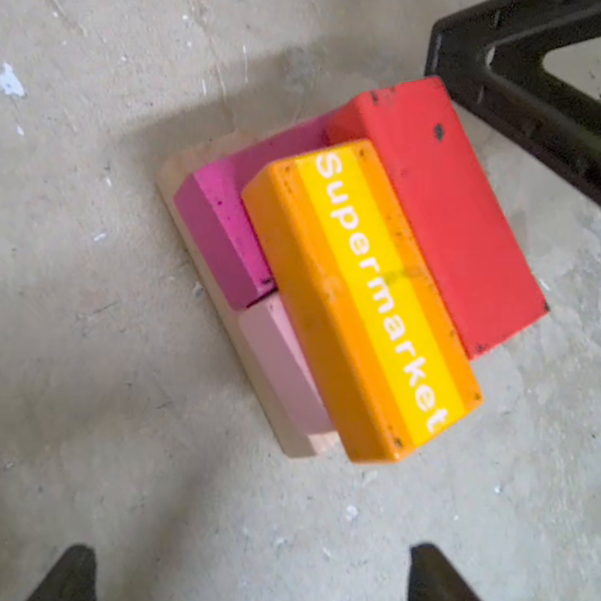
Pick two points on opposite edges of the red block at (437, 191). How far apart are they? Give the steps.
Actual size ≈ 6.1 cm
Edges: (372, 91), (525, 327)
Size in the image = √((525 - 372)² + (327 - 91)²) = 281 px
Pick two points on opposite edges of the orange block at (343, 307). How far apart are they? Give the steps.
Actual size ≈ 3.0 cm
Edges: (294, 328), (426, 272)
Size in the image = √((426 - 294)² + (328 - 272)²) = 143 px
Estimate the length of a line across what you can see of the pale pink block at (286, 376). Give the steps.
Actual size ≈ 3.1 cm
Edges: (256, 303), (311, 437)
Size in the image = √((311 - 256)² + (437 - 303)²) = 145 px
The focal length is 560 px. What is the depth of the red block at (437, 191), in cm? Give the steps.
Depth = focal length · actual size / size in the image = 560 · 6.1 / 281 = 12.2 cm
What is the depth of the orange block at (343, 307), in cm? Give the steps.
Depth = focal length · actual size / size in the image = 560 · 3.0 / 143 = 11.7 cm
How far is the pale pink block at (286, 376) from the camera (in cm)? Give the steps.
Depth = focal length · actual size / size in the image = 560 · 3.1 / 145 = 12.0 cm
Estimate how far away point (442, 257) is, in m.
0.122
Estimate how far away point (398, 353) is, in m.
0.109
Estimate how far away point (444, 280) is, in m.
0.120
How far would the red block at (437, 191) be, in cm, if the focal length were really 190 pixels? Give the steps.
Depth = focal length · actual size / size in the image = 190 · 6.1 / 281 = 4.1 cm
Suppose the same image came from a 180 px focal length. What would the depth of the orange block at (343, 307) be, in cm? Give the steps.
Depth = focal length · actual size / size in the image = 180 · 3.0 / 143 = 3.8 cm
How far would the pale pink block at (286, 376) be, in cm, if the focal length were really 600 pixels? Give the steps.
Depth = focal length · actual size / size in the image = 600 · 3.1 / 145 = 12.8 cm
